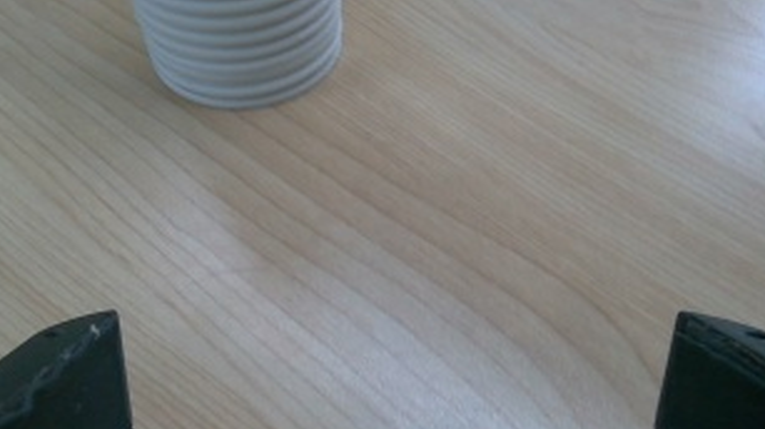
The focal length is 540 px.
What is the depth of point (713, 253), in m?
0.16
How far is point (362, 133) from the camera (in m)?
0.19
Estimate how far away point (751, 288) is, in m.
0.15
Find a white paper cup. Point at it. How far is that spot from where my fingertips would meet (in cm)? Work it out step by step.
Where the fingertips would meet: at (385, 327), depth ≈ 11.2 cm
White paper cup: at (242, 51), depth ≈ 17.3 cm
Ahead = object depth − fingertip depth = 17.3 − 11.2 = 6.1 cm
Right of the fingertips ≈ -4.1 cm
Down from the fingertips ≈ -8.5 cm
Total distance = √(ahead² + right² + down²) = √(6.1² + (-4.1)² + (-8.5)²) = 11.2 cm
